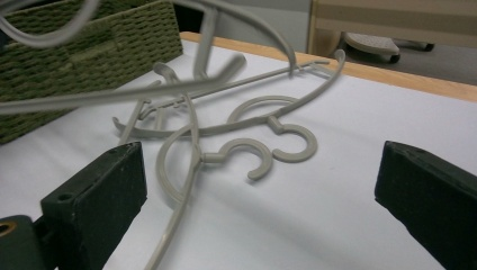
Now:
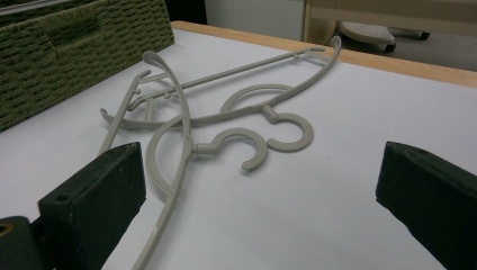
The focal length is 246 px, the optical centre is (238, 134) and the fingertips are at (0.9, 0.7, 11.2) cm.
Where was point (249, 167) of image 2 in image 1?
[254, 176]
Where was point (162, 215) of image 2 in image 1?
[171, 221]
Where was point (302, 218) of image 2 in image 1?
[305, 226]
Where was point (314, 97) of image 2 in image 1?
[318, 109]
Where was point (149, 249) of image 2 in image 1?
[158, 253]
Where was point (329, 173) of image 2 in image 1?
[331, 183]
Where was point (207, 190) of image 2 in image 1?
[214, 198]
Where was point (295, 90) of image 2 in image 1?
[300, 102]
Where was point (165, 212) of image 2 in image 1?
[175, 218]
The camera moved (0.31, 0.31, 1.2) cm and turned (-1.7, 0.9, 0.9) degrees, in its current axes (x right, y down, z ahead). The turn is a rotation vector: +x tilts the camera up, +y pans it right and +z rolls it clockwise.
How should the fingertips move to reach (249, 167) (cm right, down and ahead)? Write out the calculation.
Match in image 1: (254, 176)
Lens distortion: small
With the camera's turn undone = (254, 176) rotated by (1.7, -0.9, -0.9) degrees = (251, 168)
Shift in x = 251 - 249 = 2 px, too small to triangulate
Depth ≈ 26.0 cm
Right of the camera = (x - centre x) · depth / focal length = (249 - 238) · 26.0 / 246 = 1.2 cm
Down from the camera = (y - centre y) · depth / focal length = (167 - 134) · 26.0 / 246 = 3.5 cm
Offset = (right, down, depth) - fingertips = (1.2, 3.5, 26.0) - (0.9, 0.7, 11.2) = (0.3, 2.8, 14.8) cm
Would the fingertips close on that exact spot? no
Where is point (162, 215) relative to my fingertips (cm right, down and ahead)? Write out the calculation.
Match in image 1: (171, 221)
Lens distortion: small
With the camera's turn undone = (171, 221) rotated by (1.7, -0.9, -0.9) degrees = (169, 214)
Shift in x = 169 - 162 = 7 px, too small to triangulate
Depth ≈ 22.2 cm
Right of the camera = (x - centre x) · depth / focal length = (162 - 238) · 22.2 / 246 = -6.9 cm
Down from the camera = (y - centre y) · depth / focal length = (215 - 134) · 22.2 / 246 = 7.3 cm
Offset = (right, down, depth) - fingertips = (-6.9, 7.3, 22.2) - (0.9, 0.7, 11.2) = (-7.8, 6.6, 11.0) cm
Would the fingertips close on that exact spot? no
